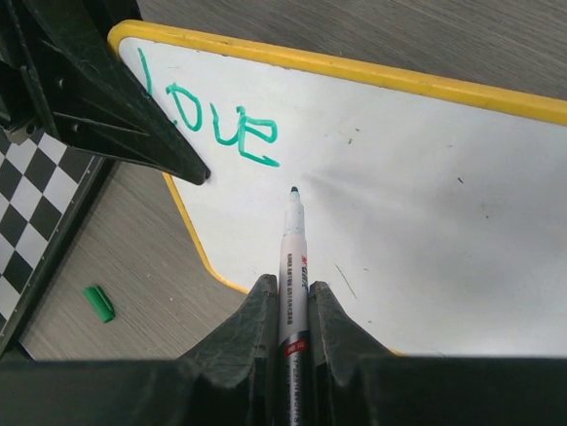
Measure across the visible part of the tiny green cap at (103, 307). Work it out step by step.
Real size ~ 4.1 cm
Edges: (89, 286), (111, 320)
Apparent size = sqrt((111 - 89)**2 + (320 - 286)**2) = 40 px
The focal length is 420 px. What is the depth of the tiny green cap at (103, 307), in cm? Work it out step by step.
Depth = focal length * real size / apparent size = 420 * 4.1 / 40 = 43.0 cm
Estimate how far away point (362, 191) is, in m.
0.19
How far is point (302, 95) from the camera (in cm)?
16.0
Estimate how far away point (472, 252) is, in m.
0.19
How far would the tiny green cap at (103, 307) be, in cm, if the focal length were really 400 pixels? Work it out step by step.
Depth = focal length * real size / apparent size = 400 * 4.1 / 40 = 41.0 cm
